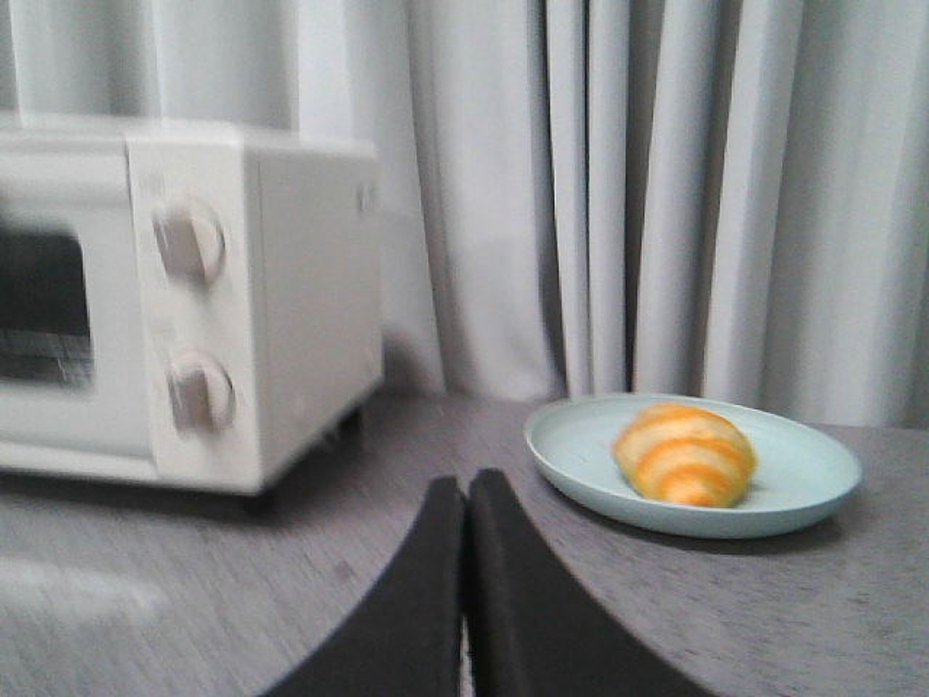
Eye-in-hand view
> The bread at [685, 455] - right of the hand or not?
Yes
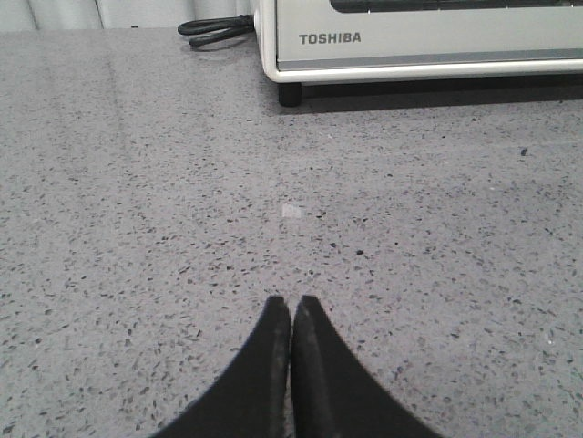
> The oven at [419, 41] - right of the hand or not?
Yes
